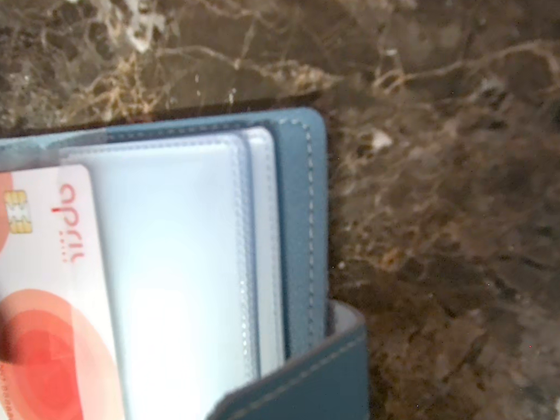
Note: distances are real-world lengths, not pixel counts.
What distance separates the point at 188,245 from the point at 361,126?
0.048 metres

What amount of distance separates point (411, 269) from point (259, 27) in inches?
2.51

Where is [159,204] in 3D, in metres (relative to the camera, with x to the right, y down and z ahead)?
(-0.030, -0.001, 0.089)

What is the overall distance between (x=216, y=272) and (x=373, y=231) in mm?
38

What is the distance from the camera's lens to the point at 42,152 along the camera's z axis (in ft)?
0.326

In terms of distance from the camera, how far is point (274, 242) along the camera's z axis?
0.083 m

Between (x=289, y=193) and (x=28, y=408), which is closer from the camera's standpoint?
(x=289, y=193)

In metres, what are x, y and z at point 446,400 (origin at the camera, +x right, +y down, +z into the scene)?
(0.038, 0.042, 0.083)

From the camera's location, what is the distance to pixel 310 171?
8.4 cm

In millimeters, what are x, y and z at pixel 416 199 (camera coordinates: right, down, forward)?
(30, -2, 83)

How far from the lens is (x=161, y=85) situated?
0.325 feet

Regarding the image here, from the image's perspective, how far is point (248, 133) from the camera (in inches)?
3.27

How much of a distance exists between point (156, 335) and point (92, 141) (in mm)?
50

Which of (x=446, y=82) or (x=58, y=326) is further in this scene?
(x=58, y=326)

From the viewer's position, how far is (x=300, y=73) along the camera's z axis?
8.9cm

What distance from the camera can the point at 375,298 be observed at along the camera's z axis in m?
0.087

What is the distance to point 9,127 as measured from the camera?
0.376ft

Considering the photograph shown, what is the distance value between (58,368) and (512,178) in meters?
0.125

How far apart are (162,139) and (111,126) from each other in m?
0.026

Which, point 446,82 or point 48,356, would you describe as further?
point 48,356

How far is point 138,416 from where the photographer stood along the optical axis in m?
0.096
